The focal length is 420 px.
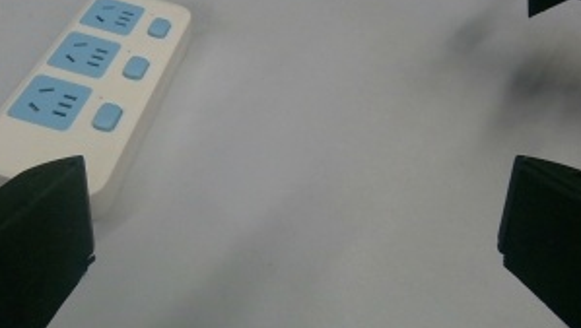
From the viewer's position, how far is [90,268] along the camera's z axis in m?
0.21

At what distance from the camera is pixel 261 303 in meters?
0.22

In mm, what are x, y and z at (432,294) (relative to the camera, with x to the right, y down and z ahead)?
(80, 73, 249)

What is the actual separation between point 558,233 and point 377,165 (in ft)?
0.71

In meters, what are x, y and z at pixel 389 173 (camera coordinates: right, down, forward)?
(0.066, 0.006, 0.293)

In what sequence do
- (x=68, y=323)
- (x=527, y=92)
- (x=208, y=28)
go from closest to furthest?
(x=68, y=323), (x=208, y=28), (x=527, y=92)

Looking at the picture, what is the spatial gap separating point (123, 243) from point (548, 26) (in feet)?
1.56

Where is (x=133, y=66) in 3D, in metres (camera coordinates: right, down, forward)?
(-0.096, -0.059, 0.248)

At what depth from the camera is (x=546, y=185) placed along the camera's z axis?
0.08 m

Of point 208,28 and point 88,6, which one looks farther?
point 208,28

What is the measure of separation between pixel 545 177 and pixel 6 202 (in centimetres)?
9.4

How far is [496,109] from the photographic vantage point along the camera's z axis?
36.1 centimetres

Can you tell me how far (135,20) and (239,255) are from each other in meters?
0.17

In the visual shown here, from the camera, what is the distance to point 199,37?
12.75 inches

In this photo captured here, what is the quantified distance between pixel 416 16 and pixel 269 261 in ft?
0.98

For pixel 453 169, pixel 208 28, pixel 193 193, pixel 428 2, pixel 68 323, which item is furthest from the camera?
pixel 428 2

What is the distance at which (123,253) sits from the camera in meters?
0.22

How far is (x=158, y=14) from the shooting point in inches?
11.18

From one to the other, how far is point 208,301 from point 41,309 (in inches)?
6.00

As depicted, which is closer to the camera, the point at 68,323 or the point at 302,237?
the point at 68,323

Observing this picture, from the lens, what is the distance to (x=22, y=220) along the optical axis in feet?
0.21

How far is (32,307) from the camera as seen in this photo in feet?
0.22

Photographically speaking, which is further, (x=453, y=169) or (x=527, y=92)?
(x=527, y=92)
